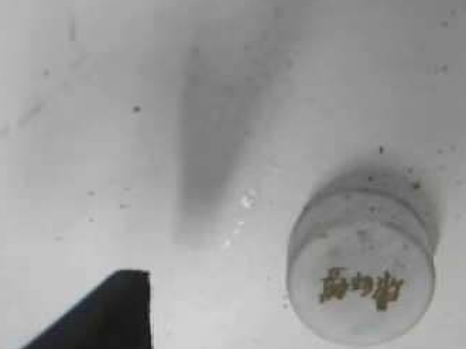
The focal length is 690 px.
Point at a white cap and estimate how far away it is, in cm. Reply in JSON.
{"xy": [360, 270], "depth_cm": 12.9}
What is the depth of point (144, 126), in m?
0.132
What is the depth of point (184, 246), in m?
0.142
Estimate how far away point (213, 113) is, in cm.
13.0
